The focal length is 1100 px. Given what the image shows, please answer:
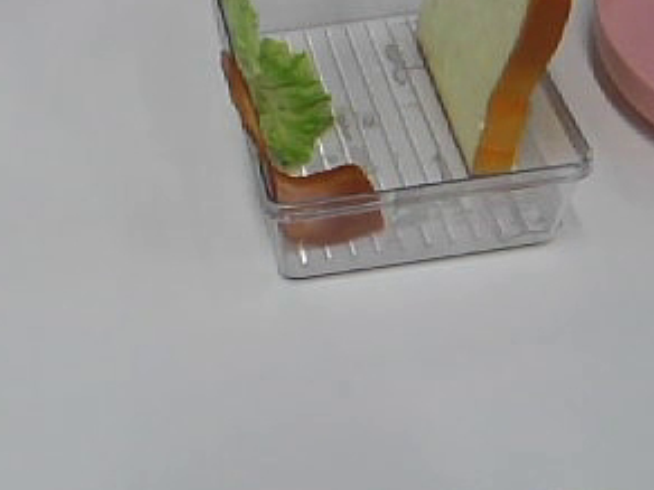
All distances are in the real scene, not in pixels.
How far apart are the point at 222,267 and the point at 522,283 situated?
12.8 cm

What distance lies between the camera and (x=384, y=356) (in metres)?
0.45

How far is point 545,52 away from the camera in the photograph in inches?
18.54

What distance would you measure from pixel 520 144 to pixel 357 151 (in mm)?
74

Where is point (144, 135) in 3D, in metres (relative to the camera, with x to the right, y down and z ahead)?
(-0.089, -0.054, 0.537)

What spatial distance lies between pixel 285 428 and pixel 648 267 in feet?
0.57

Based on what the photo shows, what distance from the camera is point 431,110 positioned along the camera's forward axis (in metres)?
0.55

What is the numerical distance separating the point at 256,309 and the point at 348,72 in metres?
0.16

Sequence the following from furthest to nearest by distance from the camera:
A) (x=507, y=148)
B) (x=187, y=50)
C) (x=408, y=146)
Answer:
(x=187, y=50)
(x=408, y=146)
(x=507, y=148)

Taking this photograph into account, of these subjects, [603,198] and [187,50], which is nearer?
[603,198]

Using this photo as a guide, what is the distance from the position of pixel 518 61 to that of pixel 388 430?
16.6 cm

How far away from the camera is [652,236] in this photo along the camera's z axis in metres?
0.50

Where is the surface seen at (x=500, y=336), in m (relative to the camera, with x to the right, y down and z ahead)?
(0.070, 0.037, 0.456)

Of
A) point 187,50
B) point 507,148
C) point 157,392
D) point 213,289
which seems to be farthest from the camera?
point 187,50

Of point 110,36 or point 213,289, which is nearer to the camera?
point 213,289

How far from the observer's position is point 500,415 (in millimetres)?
430

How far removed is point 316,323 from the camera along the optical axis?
45.9 centimetres

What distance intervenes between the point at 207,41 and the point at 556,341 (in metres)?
0.25

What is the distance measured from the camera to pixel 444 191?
446 millimetres

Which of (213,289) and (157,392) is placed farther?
(213,289)

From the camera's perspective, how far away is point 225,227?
0.50 m

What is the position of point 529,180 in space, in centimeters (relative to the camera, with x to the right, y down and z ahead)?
(8.1, -2.6, 45.8)

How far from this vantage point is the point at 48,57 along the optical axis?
22.67 inches
